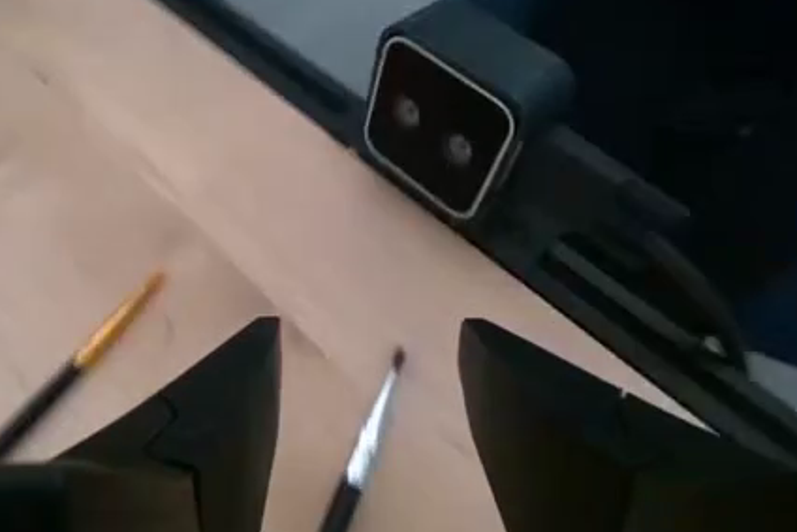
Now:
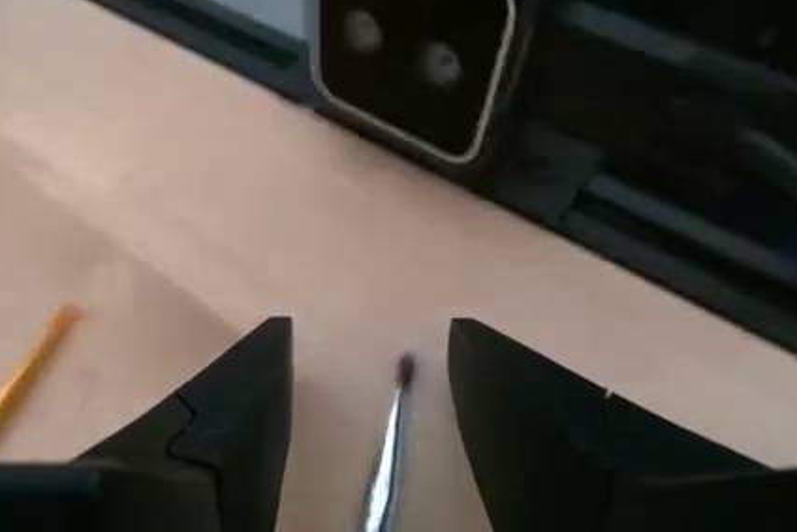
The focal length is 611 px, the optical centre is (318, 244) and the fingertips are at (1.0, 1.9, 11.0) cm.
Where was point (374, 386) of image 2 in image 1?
[372, 364]
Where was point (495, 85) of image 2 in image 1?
[494, 171]
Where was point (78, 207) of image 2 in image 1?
[172, 199]
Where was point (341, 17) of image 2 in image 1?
[392, 100]
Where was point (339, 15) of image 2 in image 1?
[391, 98]
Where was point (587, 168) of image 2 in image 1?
[552, 237]
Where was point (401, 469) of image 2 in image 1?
[389, 421]
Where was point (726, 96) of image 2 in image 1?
[643, 211]
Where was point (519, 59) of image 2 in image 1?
[512, 158]
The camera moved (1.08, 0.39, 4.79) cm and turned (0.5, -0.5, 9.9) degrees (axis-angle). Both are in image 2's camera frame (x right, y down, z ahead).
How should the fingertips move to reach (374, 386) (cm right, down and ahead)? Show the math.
Same point in image 1: (372, 364)
Lens distortion: small
Without the rotation = (372, 364) rotated by (-0.5, 0.5, -9.9) degrees = (398, 358)
Disparity in y = 358 - 386 = -28 px
Pixels from centre = 358 - 244 = 114 px
Depth = (focal length × move down - pixels from centre × move ahead) / disparity = (611 × 0.39 - 114 × 4.79) / (-28) = (238.29 - 546.06) / (-28) = -307.77 / (-28) = 11.0 cm
Right of the camera = (x - centre x) × depth / focal length = (374 - 318) × 11.0 / 611 = 1.0 cm
Down from the camera = (y - centre y) × depth / focal length = (386 - 244) × 11.0 / 611 = 2.6 cm
From the fingertips = (right, down, depth) - fingertips = (1.0, 2.6, 11.0) - (1.0, 1.9, 11.0) = (0.0, 0.7, 0.0) cm
Would the fingertips close on that exact spot? yes
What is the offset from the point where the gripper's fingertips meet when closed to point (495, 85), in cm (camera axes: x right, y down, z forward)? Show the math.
Same point in image 1: (494, 171)
Lens distortion: small
Without the rotation = (494, 171) rotated by (-0.5, 0.5, -9.9) degrees = (485, 147)
Disparity in y = 147 - 85 = 62 px
Pixels from centre = 147 - 244 = -97 px
Depth = (focal length × move down - pixels from centre × move ahead) / disparity = (611 × 0.39 - (-97) × 4.79) / 62 = (238.29 - (-464.63)) / 62 = 702.92 / 62 = 11.3 cm
Right of the camera = (x - centre x) × depth / focal length = (495 - 318) × 11.3 / 611 = 3.3 cm
Down from the camera = (y - centre y) × depth / focal length = (85 - 244) × 11.3 / 611 = -2.9 cm
From the fingertips = (right, down, depth) - fingertips = (3.3, -2.9, 11.3) - (1.0, 1.9, 11.0) = (2.3, -4.8, 0.3) cm
Would the fingertips close on that exact spot? no
